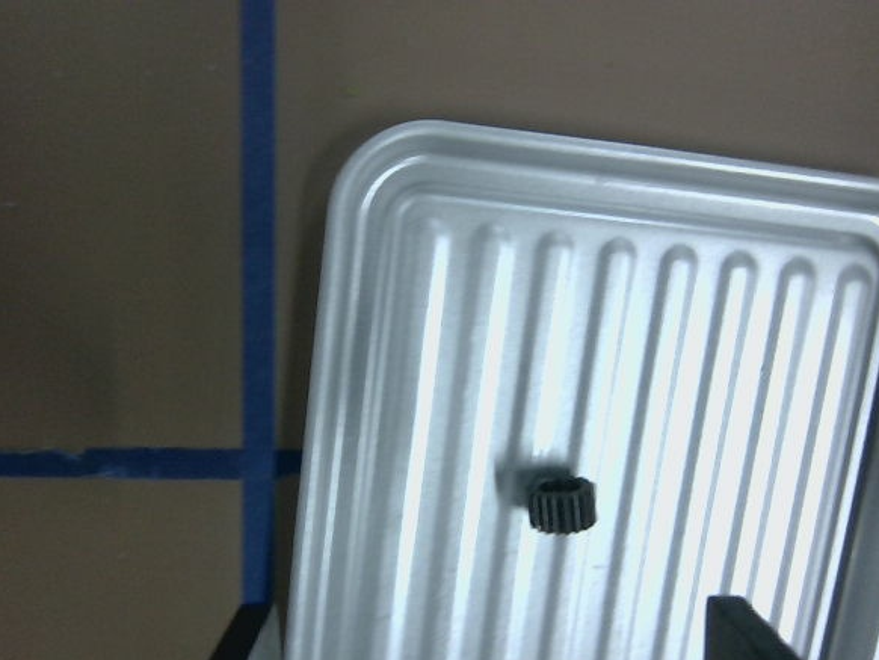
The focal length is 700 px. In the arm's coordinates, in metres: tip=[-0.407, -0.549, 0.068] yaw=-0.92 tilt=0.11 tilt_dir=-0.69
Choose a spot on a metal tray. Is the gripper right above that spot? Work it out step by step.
Metal tray: pixel (671, 328)
Going straight down, the gripper lands at: (447, 516)
Offset right in the image ≈ 0.075 m
Offset up in the image ≈ 0.061 m
Image right, in the arm's axes = (cos(yaw), sin(yaw)) = (cos(-0.92), sin(-0.92)) = (0.606, -0.796)
Image up, in the arm's axes = (-sin(yaw), cos(yaw)) = (0.796, 0.606)
Move = offset right * image right + offset up * image up = 0.075 * (0.606, -0.796) + 0.061 * (0.796, 0.606) = (0.094, -0.023) m
New position = tip + move = (-0.407, -0.549) + (0.094, -0.023) = (-0.313, -0.572) m
Length of the move = sqrt(0.094^2 + (-0.023)^2) = 0.097 m
Lined up (within 0.02 m)? 0.097 >= 0.02, so no
